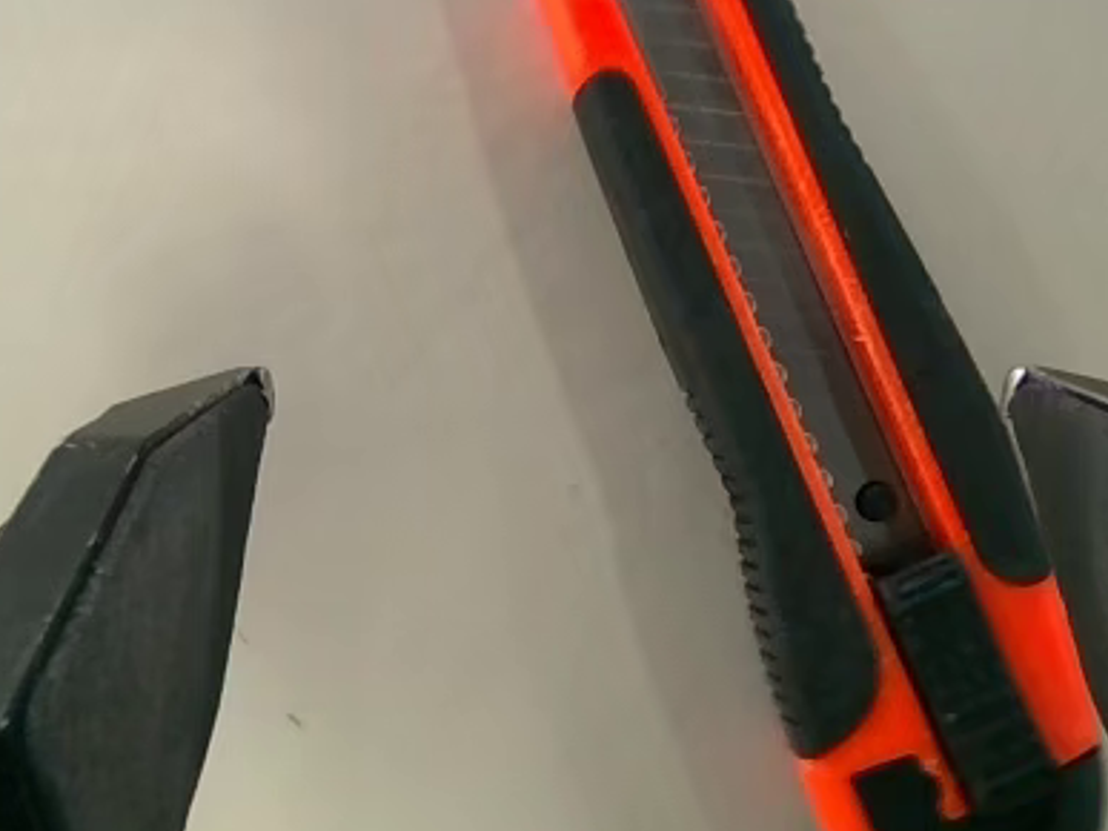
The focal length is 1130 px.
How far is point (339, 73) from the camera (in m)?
0.127
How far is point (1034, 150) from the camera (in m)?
0.131
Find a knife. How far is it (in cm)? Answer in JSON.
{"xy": [800, 376], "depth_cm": 12.2}
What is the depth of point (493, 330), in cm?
12.7
